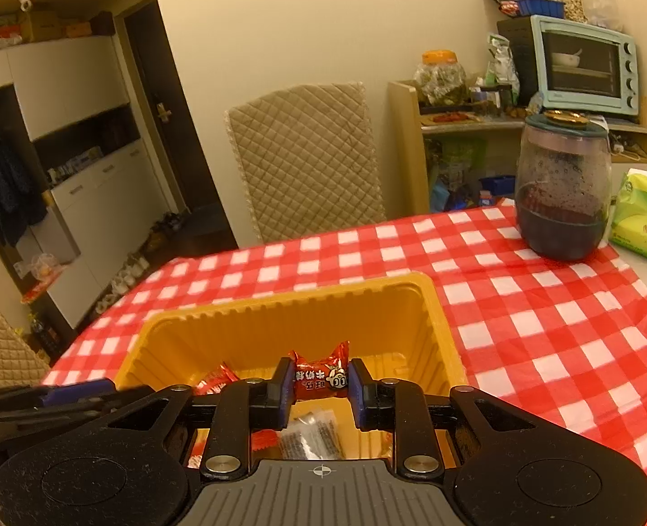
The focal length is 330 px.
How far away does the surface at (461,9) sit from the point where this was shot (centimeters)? 88.5 cm
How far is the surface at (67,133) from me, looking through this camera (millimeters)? 1823 mm
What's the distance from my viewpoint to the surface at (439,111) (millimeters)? 943 mm
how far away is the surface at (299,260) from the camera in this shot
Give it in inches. 18.3 in
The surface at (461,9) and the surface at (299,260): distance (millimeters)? 1136 mm
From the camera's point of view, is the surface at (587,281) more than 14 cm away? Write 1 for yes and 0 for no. 1
